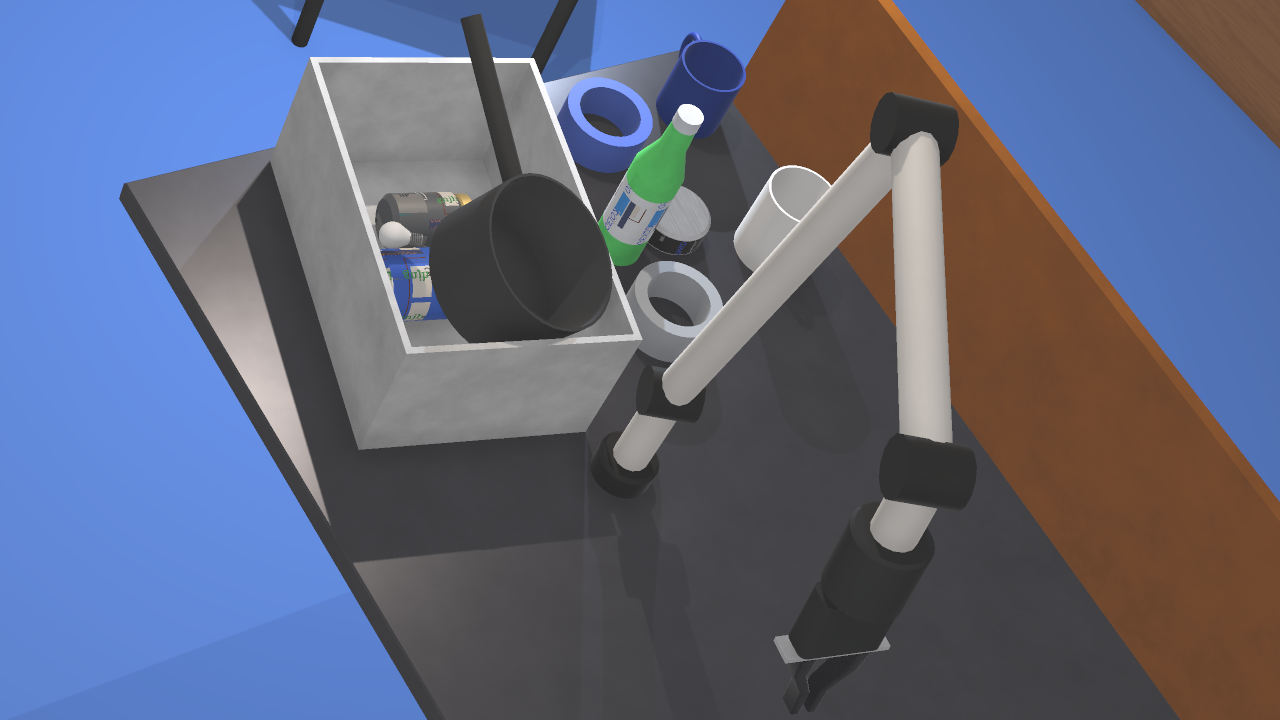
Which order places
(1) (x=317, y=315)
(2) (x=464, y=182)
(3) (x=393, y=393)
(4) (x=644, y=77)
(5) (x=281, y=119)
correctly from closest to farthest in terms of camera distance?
(3) (x=393, y=393) < (1) (x=317, y=315) < (2) (x=464, y=182) < (4) (x=644, y=77) < (5) (x=281, y=119)

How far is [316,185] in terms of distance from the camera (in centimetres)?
248.4

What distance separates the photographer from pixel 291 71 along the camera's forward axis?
3903 mm

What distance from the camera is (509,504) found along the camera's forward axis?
2451 millimetres

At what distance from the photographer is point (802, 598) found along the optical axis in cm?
252.0

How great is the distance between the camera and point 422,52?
4.04 metres

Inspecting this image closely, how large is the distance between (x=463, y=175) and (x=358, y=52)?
4.440 ft

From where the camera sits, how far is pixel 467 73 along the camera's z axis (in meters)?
2.58

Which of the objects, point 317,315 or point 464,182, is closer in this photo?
point 317,315

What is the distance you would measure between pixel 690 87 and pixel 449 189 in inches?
13.23

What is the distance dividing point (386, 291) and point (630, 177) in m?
0.40

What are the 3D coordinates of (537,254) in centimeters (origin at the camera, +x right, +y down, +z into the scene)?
(-10.9, -11.2, 251.7)

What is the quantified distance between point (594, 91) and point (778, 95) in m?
0.38

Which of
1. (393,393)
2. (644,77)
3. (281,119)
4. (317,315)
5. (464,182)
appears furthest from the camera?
(281,119)

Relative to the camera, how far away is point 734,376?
2.67 metres

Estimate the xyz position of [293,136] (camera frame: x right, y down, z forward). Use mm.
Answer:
(-370, -239, 2537)

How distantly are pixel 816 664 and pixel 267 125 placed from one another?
169.8 cm

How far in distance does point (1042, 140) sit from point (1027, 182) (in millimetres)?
1749

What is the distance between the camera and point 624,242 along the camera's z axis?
2672mm

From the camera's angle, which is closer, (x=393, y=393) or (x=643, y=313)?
(x=393, y=393)

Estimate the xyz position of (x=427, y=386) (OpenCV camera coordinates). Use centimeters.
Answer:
(-21.1, 2.6, 236.1)

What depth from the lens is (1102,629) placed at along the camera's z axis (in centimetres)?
265.1
